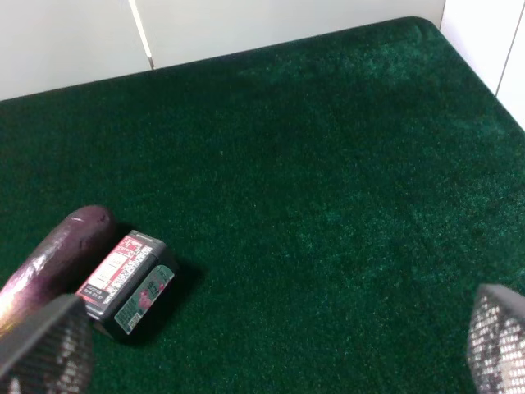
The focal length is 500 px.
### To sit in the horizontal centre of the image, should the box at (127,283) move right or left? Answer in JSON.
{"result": "right"}

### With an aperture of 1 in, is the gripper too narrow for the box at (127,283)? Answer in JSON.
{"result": true}

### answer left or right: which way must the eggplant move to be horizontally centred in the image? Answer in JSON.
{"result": "right"}

